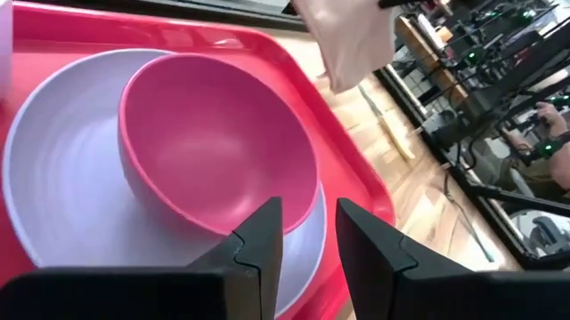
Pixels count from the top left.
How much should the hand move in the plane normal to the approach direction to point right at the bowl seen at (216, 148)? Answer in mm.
Left by 73mm / down by 20mm
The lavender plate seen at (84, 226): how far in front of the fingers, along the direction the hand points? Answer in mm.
65mm
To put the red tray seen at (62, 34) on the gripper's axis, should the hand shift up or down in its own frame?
Up
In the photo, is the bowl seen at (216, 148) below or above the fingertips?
Above
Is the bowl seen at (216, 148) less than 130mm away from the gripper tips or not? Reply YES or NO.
NO
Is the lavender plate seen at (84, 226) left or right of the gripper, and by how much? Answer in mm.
Left by 144mm
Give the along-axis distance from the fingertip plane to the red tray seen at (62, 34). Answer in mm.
176mm
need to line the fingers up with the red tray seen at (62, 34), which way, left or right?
Left
